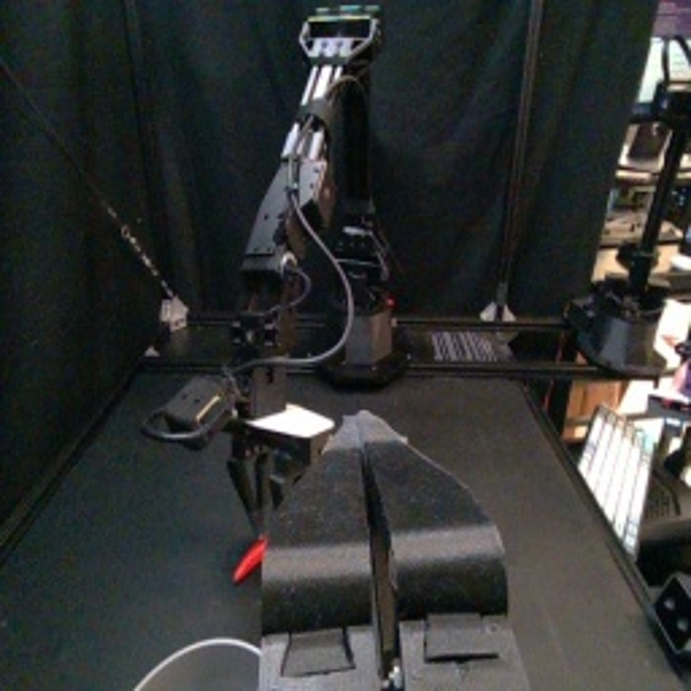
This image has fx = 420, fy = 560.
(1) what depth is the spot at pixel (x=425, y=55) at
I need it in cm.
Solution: 89.3 cm from the camera.
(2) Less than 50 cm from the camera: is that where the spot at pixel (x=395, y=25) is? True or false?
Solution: false
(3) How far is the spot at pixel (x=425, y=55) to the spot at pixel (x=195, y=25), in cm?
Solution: ~48.6 cm
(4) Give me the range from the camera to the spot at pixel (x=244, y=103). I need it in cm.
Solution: Its depth is about 92.4 cm.
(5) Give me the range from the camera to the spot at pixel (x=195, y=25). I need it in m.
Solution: Roughly 0.879 m from the viewpoint.
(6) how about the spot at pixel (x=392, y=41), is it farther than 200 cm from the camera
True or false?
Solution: false
